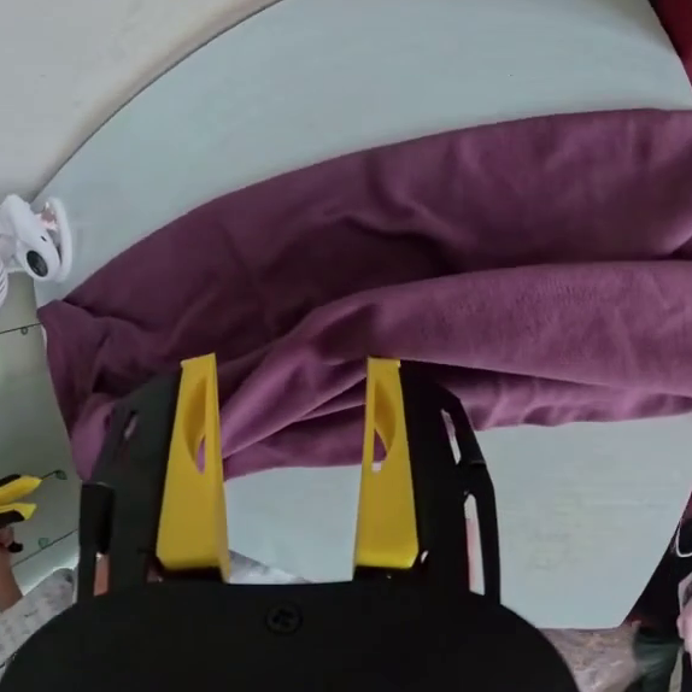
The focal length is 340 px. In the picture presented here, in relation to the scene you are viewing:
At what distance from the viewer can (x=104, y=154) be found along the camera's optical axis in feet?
0.933

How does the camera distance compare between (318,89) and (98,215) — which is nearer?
(318,89)

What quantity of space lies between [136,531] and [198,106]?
1.037 ft

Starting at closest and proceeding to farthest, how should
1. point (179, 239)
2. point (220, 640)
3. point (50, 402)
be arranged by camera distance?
point (220, 640) < point (179, 239) < point (50, 402)

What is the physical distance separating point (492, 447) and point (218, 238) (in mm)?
246

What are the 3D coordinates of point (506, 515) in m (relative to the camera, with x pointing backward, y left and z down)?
(-0.221, -0.124, 0.123)

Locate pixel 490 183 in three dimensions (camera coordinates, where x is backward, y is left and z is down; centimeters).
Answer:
(-16.7, -8.2, -8.7)

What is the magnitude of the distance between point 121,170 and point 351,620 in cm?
41.2

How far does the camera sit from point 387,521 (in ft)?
0.219

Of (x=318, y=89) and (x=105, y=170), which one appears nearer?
(x=318, y=89)

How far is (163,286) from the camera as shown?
261mm

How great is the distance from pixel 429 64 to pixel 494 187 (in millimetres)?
94

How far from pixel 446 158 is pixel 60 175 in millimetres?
491

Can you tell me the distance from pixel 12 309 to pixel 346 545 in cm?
68.3

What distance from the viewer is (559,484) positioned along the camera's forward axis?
0.666 ft

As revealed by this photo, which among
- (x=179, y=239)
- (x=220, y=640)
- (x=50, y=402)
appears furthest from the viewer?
(x=50, y=402)

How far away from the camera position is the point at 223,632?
0.127ft

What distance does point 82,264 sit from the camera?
0.345 meters

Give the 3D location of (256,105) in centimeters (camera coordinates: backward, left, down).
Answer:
(-21.6, 6.2, -18.7)

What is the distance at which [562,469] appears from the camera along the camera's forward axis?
0.658ft

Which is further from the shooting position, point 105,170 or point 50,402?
point 50,402

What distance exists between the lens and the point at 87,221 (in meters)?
0.321

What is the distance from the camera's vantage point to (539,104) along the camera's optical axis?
15.5 centimetres
